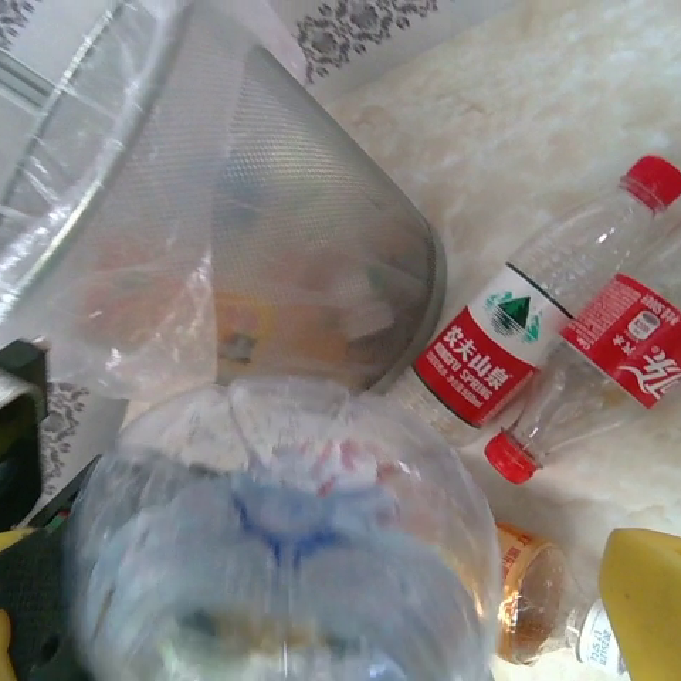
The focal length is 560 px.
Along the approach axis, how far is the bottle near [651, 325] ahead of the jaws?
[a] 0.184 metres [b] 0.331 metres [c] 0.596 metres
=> a
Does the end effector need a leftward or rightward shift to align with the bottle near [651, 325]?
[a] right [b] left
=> a
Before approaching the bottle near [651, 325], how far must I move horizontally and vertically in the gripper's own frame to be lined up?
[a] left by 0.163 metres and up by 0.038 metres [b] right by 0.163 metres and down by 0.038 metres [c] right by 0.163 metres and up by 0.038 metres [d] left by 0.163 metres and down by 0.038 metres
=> b
